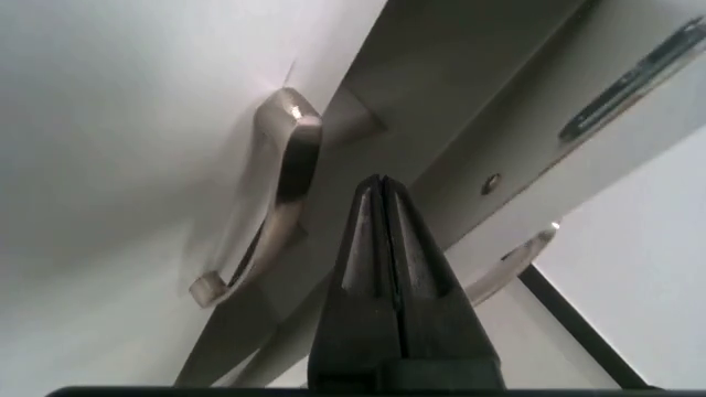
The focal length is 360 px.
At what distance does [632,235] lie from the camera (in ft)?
2.959

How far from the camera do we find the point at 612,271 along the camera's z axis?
3.059 feet

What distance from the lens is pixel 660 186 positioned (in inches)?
32.58

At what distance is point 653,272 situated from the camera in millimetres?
894

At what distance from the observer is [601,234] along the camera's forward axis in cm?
91.7
